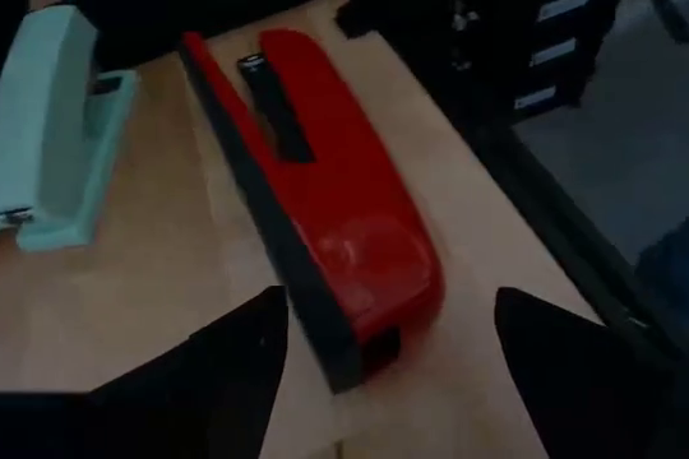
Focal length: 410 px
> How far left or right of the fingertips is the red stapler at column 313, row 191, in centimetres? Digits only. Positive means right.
-2.4
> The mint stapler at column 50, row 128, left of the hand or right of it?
left
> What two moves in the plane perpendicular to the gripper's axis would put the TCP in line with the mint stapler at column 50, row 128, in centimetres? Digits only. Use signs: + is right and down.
-14.5, -3.7
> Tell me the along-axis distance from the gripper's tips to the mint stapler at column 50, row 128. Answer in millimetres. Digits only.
90
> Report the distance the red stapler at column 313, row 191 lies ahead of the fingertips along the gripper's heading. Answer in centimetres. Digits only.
4.9
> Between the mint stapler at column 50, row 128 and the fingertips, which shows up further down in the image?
the fingertips
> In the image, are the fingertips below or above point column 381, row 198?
below
